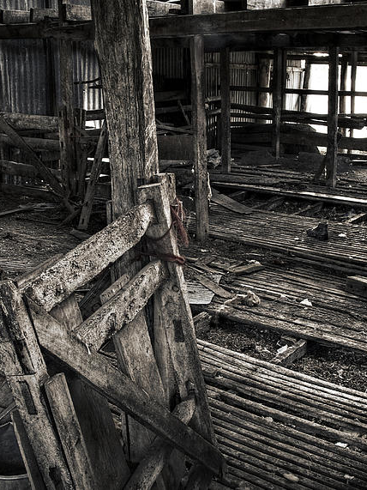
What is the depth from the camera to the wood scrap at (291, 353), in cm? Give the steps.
Opposite edges: (270, 362), (307, 342)
True size across the view ≈ 38.7 cm
Size in the image = √((307 - 270)² + (362 - 342)²) = 42 px
Focal length ≈ 620 px
Distance from the camera = focal length · true size / size in the image = 620 · 38.7 / 42 = 571.3 cm
